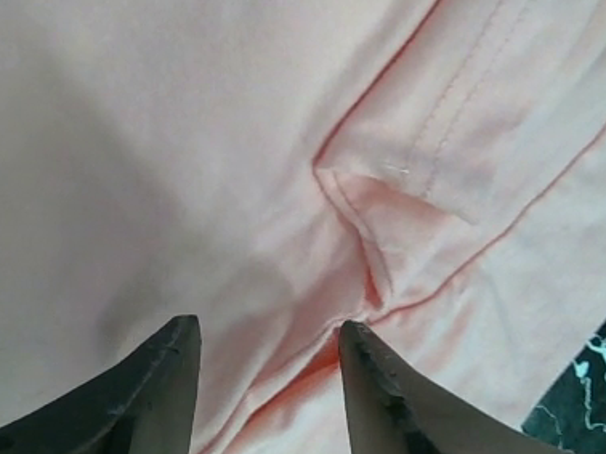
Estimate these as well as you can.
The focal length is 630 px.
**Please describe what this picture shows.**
The picture shows a close view of a pale pink garment with folds and stitched seams, with two dark gripper fingers at the lower edge and a patch of dark, pale-veined surface in a corner.

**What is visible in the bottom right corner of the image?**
A dark green surface with pale veins

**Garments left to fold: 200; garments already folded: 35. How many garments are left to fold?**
200 garments

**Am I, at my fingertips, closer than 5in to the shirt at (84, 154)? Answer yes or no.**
yes

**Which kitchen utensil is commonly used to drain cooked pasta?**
A colander

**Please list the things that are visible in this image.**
Pale pink garment, two dark gripper fingers, dark veined surface

